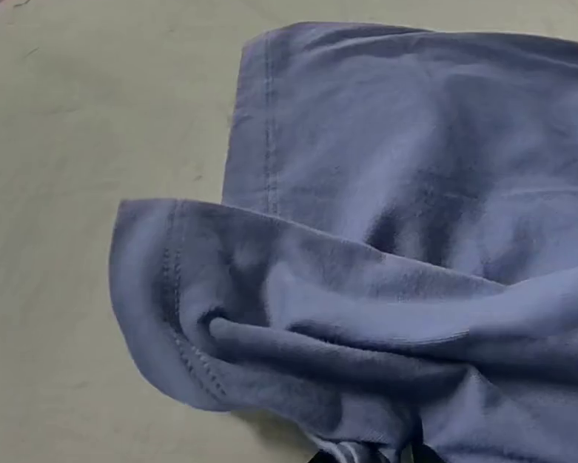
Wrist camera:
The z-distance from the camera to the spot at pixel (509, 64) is 19.8 cm.
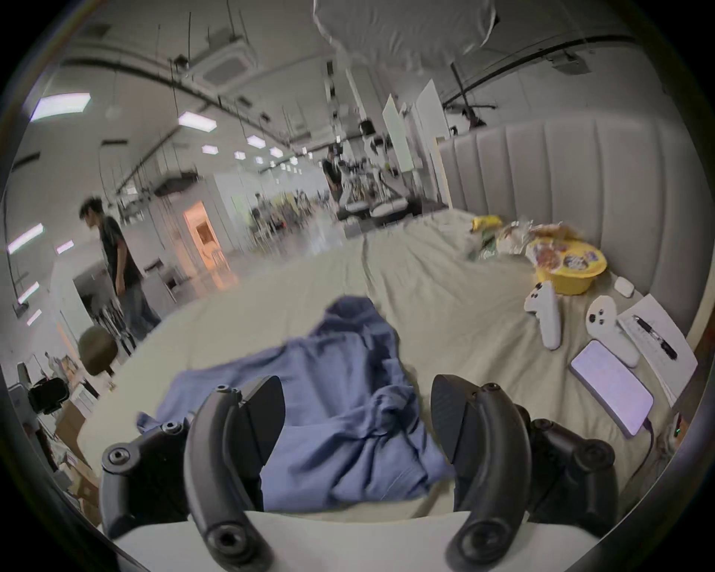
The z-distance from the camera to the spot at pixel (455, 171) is 78.4 cm.
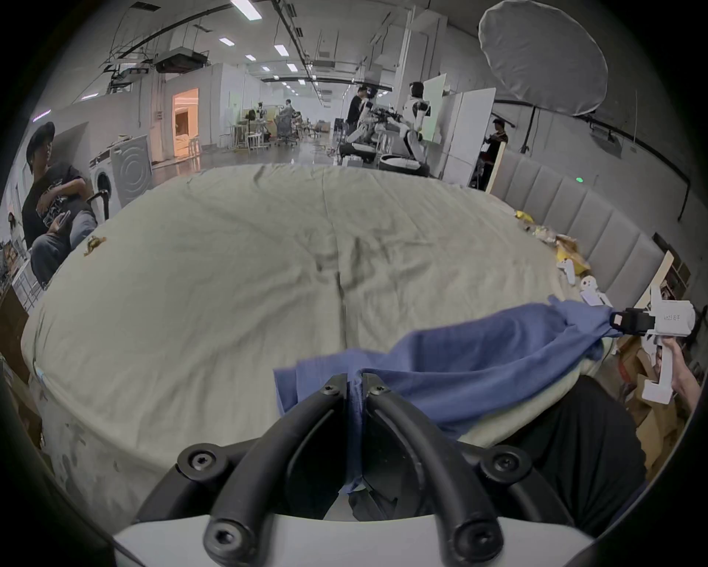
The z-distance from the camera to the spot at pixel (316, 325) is 23.4 cm.
